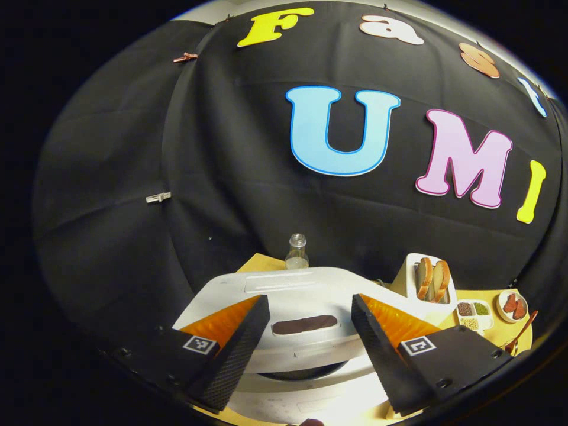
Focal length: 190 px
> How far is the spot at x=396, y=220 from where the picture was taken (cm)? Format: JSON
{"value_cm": 48.8}
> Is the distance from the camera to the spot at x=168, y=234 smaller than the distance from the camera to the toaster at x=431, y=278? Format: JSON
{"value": false}
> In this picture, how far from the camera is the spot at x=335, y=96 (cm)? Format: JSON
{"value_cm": 42.3}
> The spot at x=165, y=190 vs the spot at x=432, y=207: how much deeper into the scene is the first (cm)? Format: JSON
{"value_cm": 24.7}
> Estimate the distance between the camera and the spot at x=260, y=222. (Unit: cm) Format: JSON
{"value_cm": 64.2}
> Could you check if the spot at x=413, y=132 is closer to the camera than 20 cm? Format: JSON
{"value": false}
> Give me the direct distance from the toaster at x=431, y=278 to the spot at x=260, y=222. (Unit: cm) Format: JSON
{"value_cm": 53.3}
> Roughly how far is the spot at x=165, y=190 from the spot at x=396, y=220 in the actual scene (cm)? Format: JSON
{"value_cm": 85.7}
